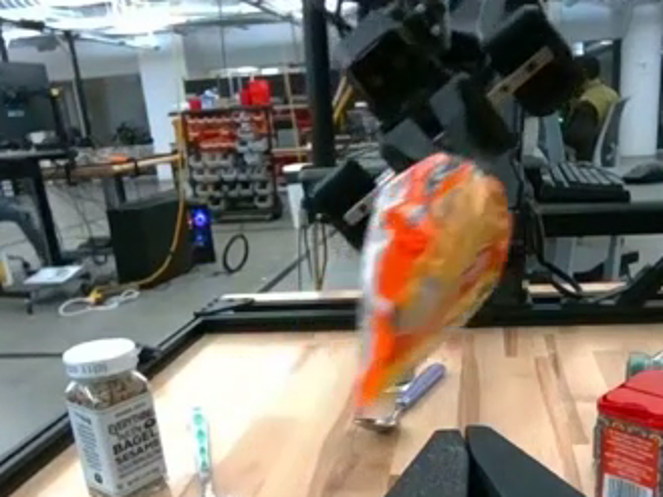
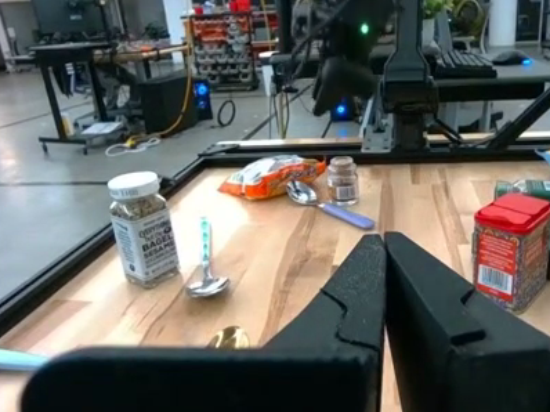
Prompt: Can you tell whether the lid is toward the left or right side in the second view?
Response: Left.

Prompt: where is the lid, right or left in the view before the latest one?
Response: Left.

